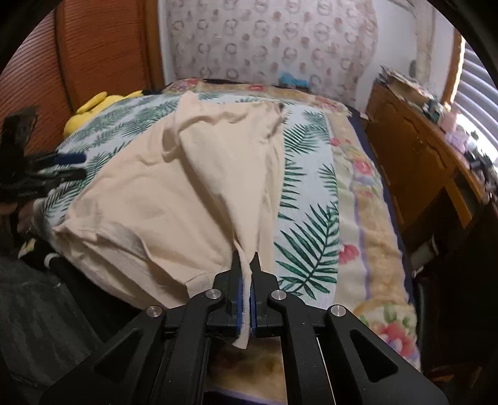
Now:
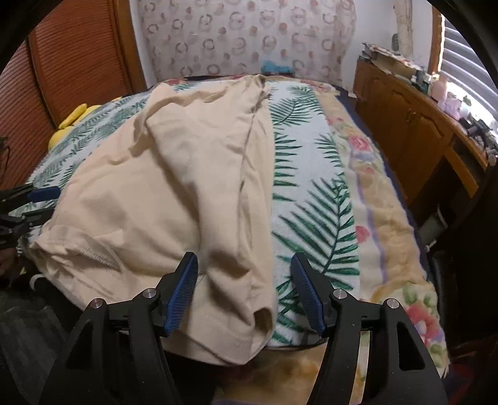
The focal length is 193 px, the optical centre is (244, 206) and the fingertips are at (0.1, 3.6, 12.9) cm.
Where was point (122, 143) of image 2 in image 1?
[152, 146]
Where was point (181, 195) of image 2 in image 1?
[208, 203]
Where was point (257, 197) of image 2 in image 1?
[266, 214]
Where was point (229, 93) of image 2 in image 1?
[250, 115]
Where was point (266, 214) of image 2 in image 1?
[272, 228]
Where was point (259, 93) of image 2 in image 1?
[277, 119]
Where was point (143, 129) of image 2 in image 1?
[177, 141]
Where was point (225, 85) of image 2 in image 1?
[247, 107]
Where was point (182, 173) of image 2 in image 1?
[211, 185]
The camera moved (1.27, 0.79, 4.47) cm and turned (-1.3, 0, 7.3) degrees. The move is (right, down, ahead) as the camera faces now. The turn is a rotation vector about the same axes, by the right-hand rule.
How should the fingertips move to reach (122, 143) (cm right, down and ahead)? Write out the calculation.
Same point in image 1: (152, 146)
Lens distortion: too large to triangulate
Estimated depth ≈ 22.8 cm
Right of the camera ≈ -17.7 cm
Down from the camera ≈ -9.2 cm
Offset = (right, down, depth) − fingertips = (-17.7, -9.2, 22.8) − (0.1, 3.6, 12.9) = (-17.8, -12.8, 9.9) cm
Would closing now pinch that exact spot? no
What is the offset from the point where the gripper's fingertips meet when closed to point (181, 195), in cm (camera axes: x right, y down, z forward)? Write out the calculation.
Same point in image 1: (208, 203)
Lens distortion: small
With the camera's turn undone = (208, 203) rotated by (1.3, 0, -7.3) degrees = (208, 203)
Shift in x = 208 − 181 = 27 px
Pixels from centre = 208 − 244 = -36 px
Depth = (focal length × move right − pixels from centre × move ahead) / shift = (193 × 1.27 − (-36) × 4.47) / 27 = (245.11 − (-160.92)) / 27 = 406.03 / 27 = 15.0 cm
Right of the camera = (x − centre x) × depth / focal length = (181 − 244) × 15.0 / 193 = -4.9 cm
Down from the camera = (y − centre y) × depth / focal length = (195 − 206) × 15.0 / 193 = -0.9 cm
Offset = (right, down, depth) − fingertips = (-4.9, -0.9, 15.0) − (0.1, 3.6, 12.9) = (-5.0, -4.5, 2.1) cm
Would closing now pinch that exact spot? no
